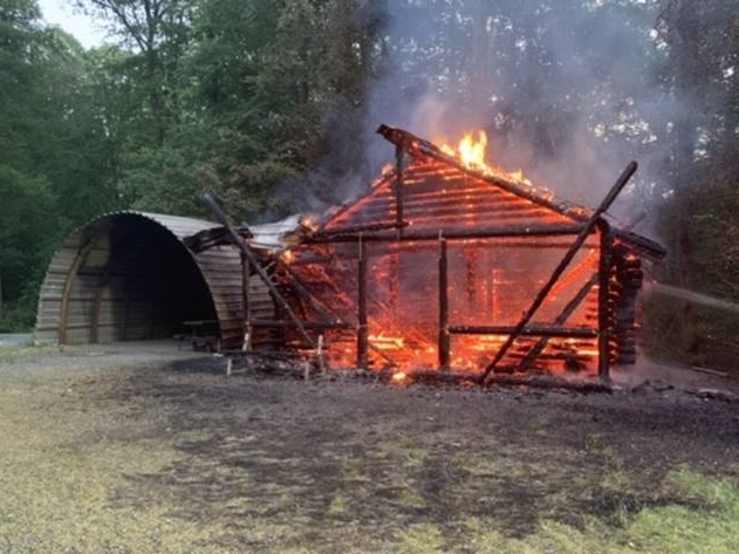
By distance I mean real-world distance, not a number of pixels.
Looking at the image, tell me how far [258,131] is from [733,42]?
1598cm

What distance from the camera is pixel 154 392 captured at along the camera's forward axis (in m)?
10.6

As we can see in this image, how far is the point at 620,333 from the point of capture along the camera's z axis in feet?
42.1

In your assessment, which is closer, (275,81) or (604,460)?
(604,460)

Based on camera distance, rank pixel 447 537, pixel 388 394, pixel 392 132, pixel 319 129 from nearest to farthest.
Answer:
pixel 447 537 → pixel 388 394 → pixel 392 132 → pixel 319 129

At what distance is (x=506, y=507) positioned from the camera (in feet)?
16.6

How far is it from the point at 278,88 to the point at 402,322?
43.2 ft

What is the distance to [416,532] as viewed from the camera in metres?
4.52

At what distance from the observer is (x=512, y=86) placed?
895 inches

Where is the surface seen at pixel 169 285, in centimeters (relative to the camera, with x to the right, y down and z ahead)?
(-725, 30, 2254)

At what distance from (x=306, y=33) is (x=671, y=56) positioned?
12084 millimetres

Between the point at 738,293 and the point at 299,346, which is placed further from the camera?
the point at 299,346

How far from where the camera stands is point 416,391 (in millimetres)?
10897

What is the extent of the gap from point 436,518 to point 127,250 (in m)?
17.0

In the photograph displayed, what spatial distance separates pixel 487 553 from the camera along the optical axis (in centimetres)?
415

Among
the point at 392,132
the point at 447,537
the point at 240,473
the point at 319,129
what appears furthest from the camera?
the point at 319,129

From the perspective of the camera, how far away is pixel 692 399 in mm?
10180

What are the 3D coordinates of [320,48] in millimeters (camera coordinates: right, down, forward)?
(-1777, -8233, 22574)

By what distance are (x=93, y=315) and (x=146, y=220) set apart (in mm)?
3708

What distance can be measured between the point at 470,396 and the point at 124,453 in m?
5.73

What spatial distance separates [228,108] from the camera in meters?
26.5

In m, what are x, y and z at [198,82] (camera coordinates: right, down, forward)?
(-7.42, -8.43, 27.04)
